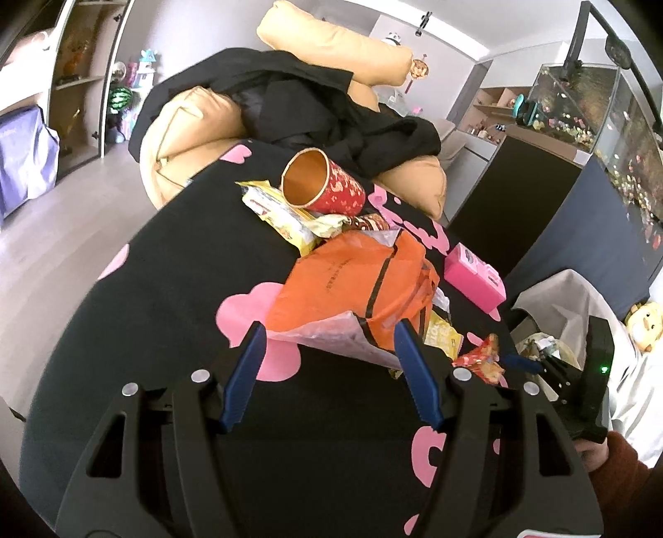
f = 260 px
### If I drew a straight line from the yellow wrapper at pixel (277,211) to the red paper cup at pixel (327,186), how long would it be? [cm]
5.9 cm.

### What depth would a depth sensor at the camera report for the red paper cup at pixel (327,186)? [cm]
23.7 cm.

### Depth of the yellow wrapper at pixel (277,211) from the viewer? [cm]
25.7 cm.

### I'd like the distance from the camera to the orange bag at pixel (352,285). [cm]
17.4 cm.

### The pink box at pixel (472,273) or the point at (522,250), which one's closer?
The pink box at pixel (472,273).

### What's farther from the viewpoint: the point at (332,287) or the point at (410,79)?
The point at (410,79).

